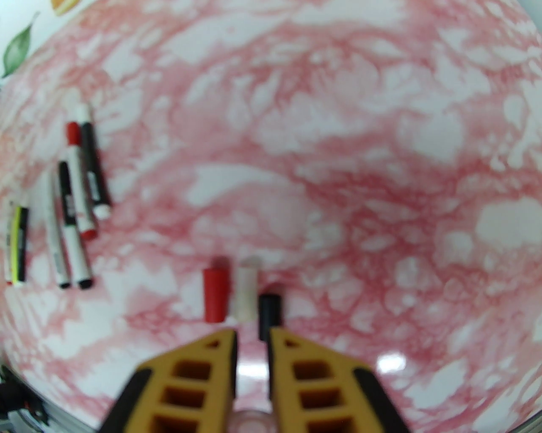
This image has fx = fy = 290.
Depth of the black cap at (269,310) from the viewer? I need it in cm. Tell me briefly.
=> Around 17.0 cm.
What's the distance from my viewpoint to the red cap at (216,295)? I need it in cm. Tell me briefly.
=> About 18.1 cm.
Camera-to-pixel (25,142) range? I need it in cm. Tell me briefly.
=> Looks like 32.7 cm.
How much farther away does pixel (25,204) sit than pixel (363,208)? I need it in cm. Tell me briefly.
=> 12.5 cm behind.
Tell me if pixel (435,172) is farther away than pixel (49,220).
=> no
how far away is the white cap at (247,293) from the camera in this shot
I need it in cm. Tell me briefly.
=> Maybe 17.8 cm.
